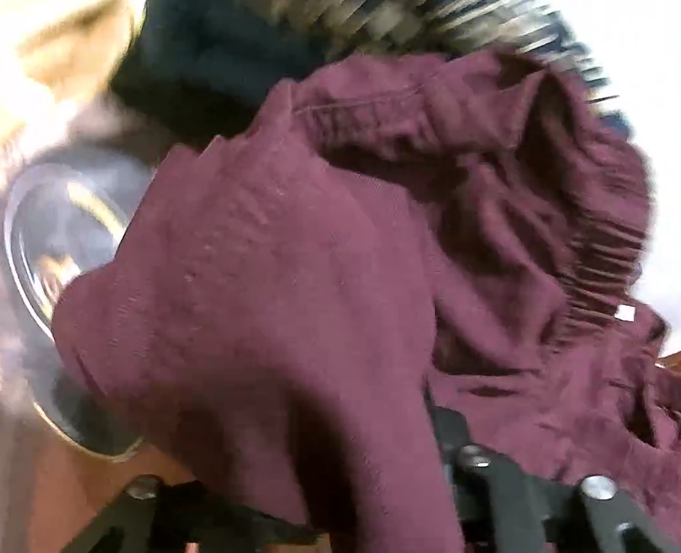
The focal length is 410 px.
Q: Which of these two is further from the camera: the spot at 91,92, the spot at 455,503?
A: spot at 91,92
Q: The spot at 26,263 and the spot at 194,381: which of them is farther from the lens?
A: spot at 26,263
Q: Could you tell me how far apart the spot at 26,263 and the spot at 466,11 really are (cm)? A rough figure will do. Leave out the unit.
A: 22
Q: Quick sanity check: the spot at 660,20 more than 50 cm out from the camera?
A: yes
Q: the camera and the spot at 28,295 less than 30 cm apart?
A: yes
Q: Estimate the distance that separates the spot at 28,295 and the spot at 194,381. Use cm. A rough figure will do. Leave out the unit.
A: 14
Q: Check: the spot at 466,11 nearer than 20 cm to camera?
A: yes
